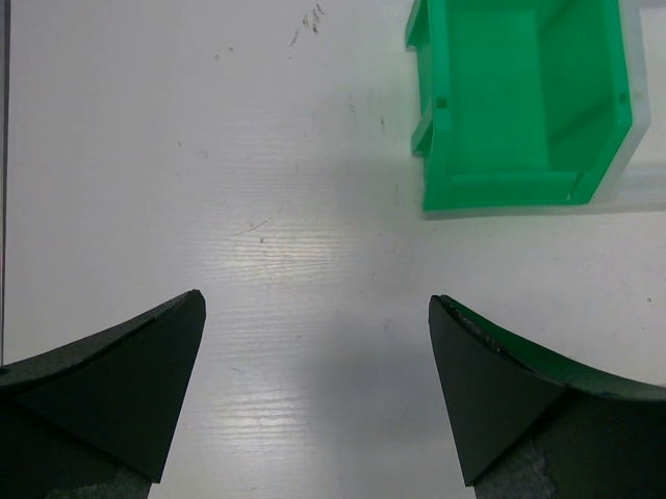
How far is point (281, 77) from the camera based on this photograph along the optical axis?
0.327 metres

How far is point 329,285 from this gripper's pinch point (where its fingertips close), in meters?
0.163

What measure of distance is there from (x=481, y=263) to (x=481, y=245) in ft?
0.045

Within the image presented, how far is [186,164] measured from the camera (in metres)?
0.320

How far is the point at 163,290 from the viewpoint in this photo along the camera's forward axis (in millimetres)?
311

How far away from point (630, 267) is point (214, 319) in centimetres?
32.5

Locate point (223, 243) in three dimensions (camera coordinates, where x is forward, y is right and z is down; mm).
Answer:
(315, -84, -6)

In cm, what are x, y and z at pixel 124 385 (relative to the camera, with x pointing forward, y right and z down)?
(9.3, -4.8, 3.1)

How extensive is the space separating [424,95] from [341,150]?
0.241 ft

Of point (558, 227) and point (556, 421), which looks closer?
point (556, 421)

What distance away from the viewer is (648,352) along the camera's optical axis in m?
0.309

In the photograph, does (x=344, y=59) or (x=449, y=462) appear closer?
(x=449, y=462)

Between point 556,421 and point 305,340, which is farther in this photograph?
point 305,340

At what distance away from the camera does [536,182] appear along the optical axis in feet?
0.908

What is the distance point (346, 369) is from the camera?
0.306 metres

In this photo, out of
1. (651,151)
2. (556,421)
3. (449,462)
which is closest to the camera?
(556,421)

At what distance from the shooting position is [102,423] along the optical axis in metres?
0.085

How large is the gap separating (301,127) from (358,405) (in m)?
0.220

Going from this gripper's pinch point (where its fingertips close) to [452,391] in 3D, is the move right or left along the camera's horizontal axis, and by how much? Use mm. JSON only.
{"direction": "right", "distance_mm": 42}

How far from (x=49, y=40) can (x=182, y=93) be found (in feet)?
0.391

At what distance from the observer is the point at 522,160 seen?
321 mm

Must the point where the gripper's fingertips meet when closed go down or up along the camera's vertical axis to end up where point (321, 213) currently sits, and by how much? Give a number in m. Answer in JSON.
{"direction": "up", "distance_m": 0.048}

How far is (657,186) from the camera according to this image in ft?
0.924

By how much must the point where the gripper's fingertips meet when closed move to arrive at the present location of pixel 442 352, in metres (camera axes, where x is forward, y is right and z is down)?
(-0.016, 0.042, 0.015)

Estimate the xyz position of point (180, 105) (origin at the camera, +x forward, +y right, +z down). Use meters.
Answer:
(0.325, -0.121, -0.118)

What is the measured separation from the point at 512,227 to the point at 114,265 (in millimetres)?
310

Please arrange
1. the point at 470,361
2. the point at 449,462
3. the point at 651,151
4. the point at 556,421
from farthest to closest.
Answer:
the point at 651,151
the point at 449,462
the point at 470,361
the point at 556,421
